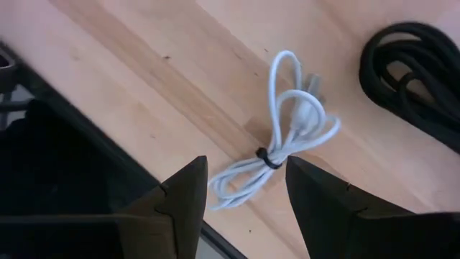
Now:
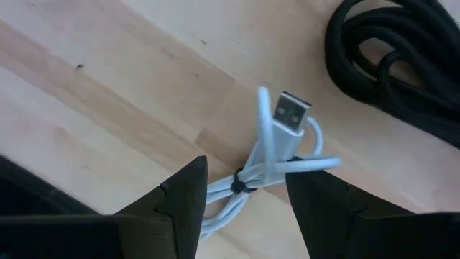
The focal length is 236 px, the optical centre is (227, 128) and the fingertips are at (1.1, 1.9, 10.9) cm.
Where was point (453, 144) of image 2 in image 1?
[454, 149]
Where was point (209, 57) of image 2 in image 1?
[269, 62]
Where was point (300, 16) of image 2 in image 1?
[344, 39]
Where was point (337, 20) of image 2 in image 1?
[372, 44]
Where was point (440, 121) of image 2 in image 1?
[443, 129]
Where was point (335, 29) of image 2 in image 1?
[369, 51]
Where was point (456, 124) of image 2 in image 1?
[457, 132]
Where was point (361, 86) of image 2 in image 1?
[384, 95]
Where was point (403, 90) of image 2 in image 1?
[417, 102]
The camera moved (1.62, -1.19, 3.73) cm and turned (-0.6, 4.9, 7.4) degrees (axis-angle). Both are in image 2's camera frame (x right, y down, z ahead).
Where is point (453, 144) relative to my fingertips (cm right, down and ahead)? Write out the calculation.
In image 1: (454, 149)
Lens distortion: small
With the camera's turn undone = (454, 149) rotated by (0.6, -4.9, -7.4) degrees = (419, 119)
Shift in x = 419 - 453 = -34 px
Pixels from centre = 419 - 227 = 192 px
Depth = (focal length * move right - pixels from centre * move ahead) / shift = (236 * 1.62 - 192 * 3.73) / (-34) = (382.32 - 716.16) / (-34) = -333.84 / (-34) = 9.8 cm
Right of the camera = (x - centre x) * depth / focal length = (453 - 227) * 9.8 / 236 = 9.4 cm
Down from the camera = (y - centre y) * depth / focal length = (144 - 128) * 9.8 / 236 = 0.7 cm
Offset = (right, down, depth) - fingertips = (9.4, 0.7, 9.8) - (1.1, 1.9, 10.9) = (8.3, -1.2, -1.1) cm
Between the fingers? no
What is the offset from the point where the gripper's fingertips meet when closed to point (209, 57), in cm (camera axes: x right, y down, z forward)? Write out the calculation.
In image 1: (269, 62)
Lens distortion: small
With the camera's turn undone = (269, 62) rotated by (0.6, -4.9, -7.4) degrees = (240, 56)
Shift in x = 240 - 209 = 31 px
Pixels from centre = 240 - 227 = 13 px
Depth = (focal length * move right - pixels from centre * move ahead) / shift = (236 * 1.62 - 13 * 3.73) / 31 = (382.32 - 48.49) / 31 = 333.83 / 31 = 10.8 cm
Right of the camera = (x - centre x) * depth / focal length = (209 - 227) * 10.8 / 236 = -0.8 cm
Down from the camera = (y - centre y) * depth / focal length = (57 - 128) * 10.8 / 236 = -3.2 cm
Offset = (right, down, depth) - fingertips = (-0.8, -3.2, 10.8) - (1.1, 1.9, 10.9) = (-1.9, -5.1, -0.1) cm
Between the fingers? no
